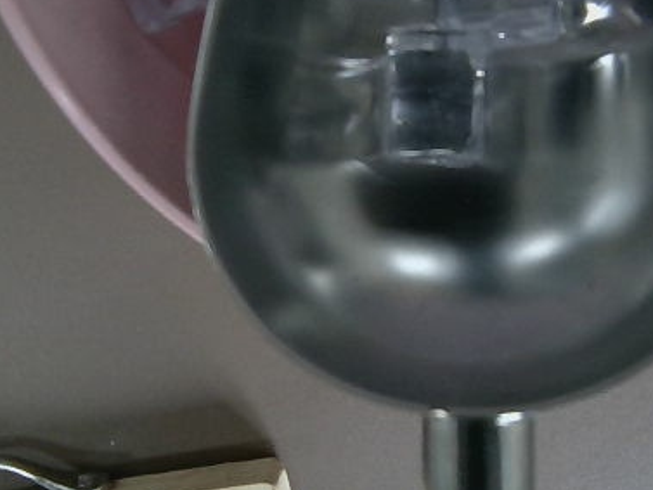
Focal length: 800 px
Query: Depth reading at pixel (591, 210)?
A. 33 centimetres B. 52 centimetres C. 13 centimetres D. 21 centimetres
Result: C. 13 centimetres
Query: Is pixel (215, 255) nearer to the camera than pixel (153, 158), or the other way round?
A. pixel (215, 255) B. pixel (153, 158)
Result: A. pixel (215, 255)
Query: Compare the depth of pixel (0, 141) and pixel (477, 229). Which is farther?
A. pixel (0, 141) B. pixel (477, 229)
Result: A. pixel (0, 141)
